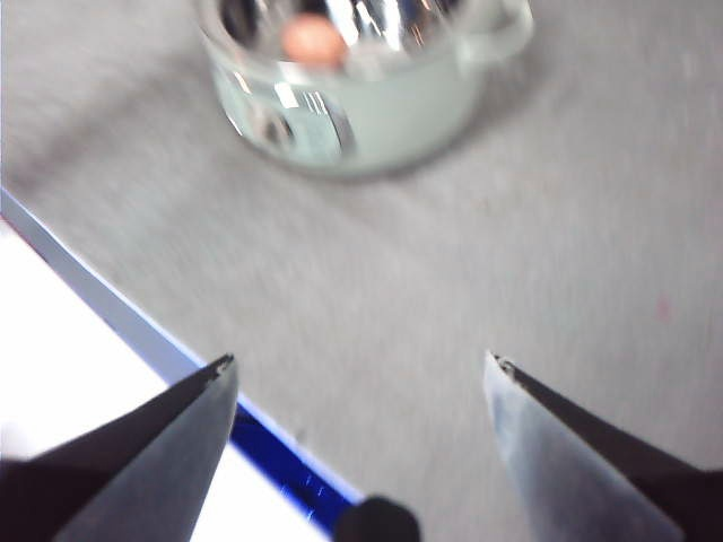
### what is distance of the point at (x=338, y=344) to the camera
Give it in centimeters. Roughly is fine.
around 40 centimeters

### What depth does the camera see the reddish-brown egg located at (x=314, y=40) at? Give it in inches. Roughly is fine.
around 17 inches

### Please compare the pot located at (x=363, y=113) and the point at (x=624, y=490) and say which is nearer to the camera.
the point at (x=624, y=490)

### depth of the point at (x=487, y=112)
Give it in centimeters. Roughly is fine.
around 48 centimeters

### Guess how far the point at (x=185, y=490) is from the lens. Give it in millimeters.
around 100 millimeters

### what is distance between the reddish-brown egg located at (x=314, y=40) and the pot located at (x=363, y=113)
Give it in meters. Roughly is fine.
around 0.11 meters

